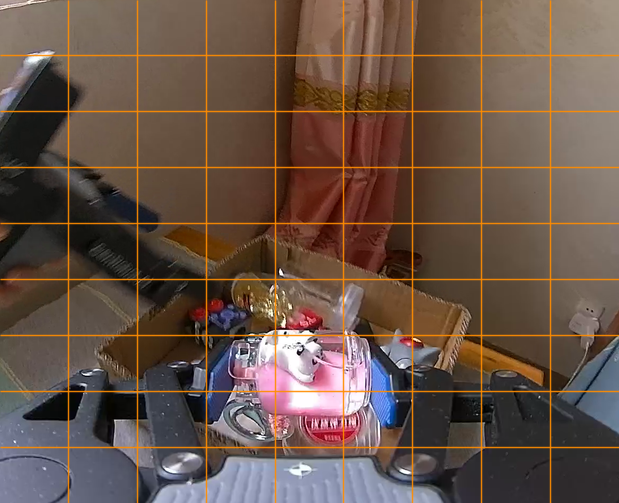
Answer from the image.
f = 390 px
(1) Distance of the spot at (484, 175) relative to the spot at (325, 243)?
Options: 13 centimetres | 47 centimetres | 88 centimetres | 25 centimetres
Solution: 47 centimetres
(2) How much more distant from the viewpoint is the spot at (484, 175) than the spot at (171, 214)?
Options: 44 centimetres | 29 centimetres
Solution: 29 centimetres
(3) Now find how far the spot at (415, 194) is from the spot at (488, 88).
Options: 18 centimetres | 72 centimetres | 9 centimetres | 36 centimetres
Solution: 36 centimetres
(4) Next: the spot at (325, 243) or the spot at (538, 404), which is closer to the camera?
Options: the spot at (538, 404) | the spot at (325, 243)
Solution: the spot at (538, 404)
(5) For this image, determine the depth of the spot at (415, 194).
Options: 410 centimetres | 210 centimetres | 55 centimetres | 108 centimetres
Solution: 108 centimetres
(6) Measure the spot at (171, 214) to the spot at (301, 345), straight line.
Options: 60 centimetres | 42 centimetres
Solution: 60 centimetres
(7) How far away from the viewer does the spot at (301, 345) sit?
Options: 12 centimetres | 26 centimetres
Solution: 12 centimetres
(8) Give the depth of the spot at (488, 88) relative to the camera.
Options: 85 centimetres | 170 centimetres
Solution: 85 centimetres
